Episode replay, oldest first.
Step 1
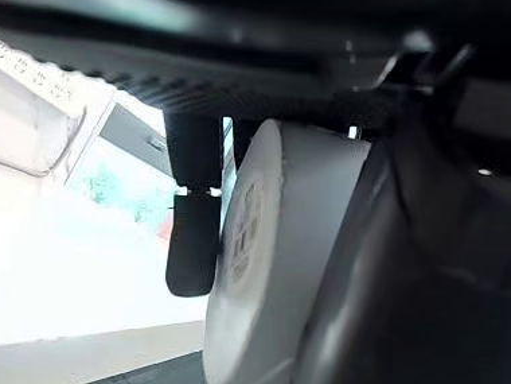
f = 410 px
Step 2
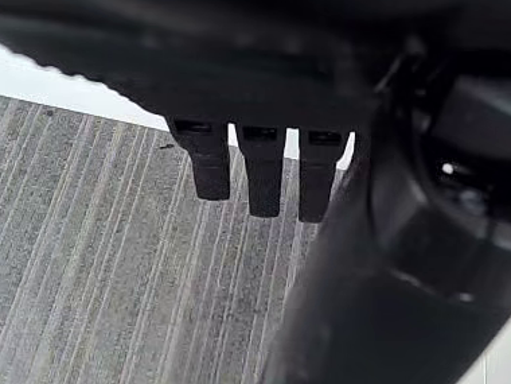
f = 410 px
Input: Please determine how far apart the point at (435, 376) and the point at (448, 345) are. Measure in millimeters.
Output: 8 mm
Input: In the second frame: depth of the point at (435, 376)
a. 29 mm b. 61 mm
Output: b
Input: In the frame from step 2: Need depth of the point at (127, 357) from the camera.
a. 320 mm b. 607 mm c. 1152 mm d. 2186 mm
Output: b
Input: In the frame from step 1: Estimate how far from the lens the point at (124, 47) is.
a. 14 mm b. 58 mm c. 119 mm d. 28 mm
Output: b
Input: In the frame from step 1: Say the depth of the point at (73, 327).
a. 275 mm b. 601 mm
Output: a
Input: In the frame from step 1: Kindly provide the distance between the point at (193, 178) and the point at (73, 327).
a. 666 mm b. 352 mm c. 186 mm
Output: c
